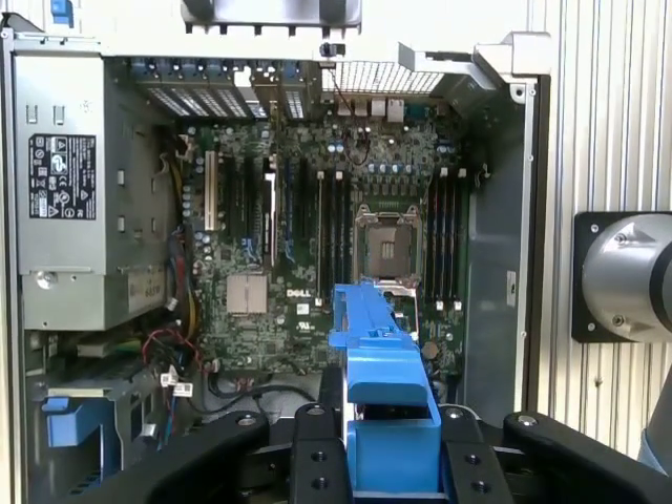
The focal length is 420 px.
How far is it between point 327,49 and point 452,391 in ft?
1.326

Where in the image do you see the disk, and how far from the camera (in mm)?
(383, 377), 103 mm

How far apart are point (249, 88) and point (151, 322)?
0.264 meters

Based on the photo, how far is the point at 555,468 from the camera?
0.323 ft

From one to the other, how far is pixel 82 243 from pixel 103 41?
153mm

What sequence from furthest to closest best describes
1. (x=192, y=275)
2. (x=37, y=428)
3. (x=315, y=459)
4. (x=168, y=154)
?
1. (x=192, y=275)
2. (x=168, y=154)
3. (x=37, y=428)
4. (x=315, y=459)

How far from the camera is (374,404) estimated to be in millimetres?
104

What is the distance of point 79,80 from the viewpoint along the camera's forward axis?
0.312 metres

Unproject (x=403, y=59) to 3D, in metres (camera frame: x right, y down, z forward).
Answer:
(0.053, -0.155, 0.322)

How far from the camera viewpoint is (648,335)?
1.515ft

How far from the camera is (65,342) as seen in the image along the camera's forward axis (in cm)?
36.9

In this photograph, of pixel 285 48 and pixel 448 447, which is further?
pixel 285 48

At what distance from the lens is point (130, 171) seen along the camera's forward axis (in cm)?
36.2

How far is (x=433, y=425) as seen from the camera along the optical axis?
0.098 m

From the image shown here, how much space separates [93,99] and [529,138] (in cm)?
34.2

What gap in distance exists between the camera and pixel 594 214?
50.7 cm

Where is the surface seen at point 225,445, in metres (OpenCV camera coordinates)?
(-0.026, 0.044, 0.096)

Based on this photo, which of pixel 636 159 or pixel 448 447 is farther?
pixel 636 159
